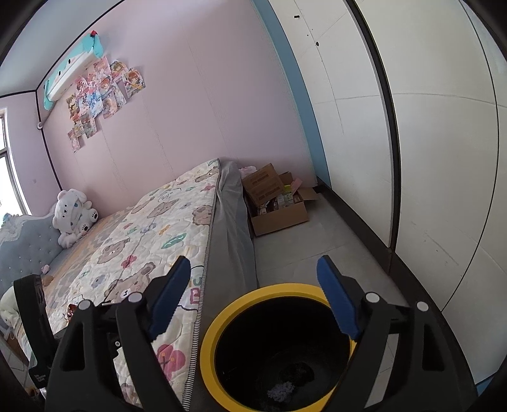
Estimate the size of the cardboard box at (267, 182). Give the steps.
Physical span ≈ 27.1 cm
Endpoints: (248, 194), (278, 176)
Span in the image = √((278 − 248)² + (194 − 176)²) = 35 px
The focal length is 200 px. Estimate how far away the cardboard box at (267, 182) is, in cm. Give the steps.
Distance from the camera = focal length × physical span / span in the image = 200 × 27.1 / 35 = 154.9 cm
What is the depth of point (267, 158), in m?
1.66
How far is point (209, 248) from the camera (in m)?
0.56
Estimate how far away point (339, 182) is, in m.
1.16
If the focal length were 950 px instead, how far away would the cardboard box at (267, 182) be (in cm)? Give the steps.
Distance from the camera = focal length × physical span / span in the image = 950 × 27.1 / 35 = 735.6 cm
